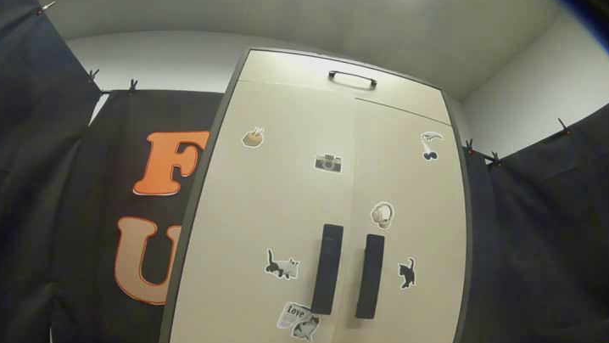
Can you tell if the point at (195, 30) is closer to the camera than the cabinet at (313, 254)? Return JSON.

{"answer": false}

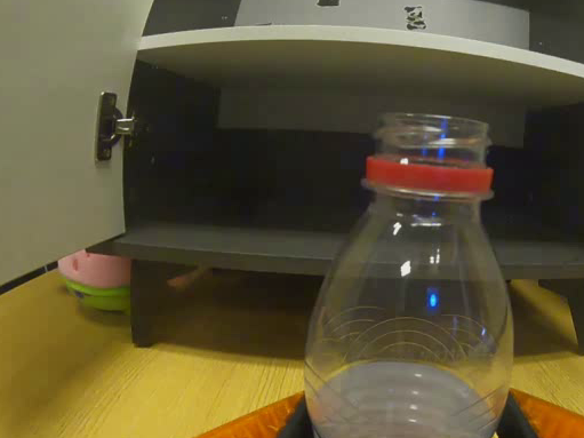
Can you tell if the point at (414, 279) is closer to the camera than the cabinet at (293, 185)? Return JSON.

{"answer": true}

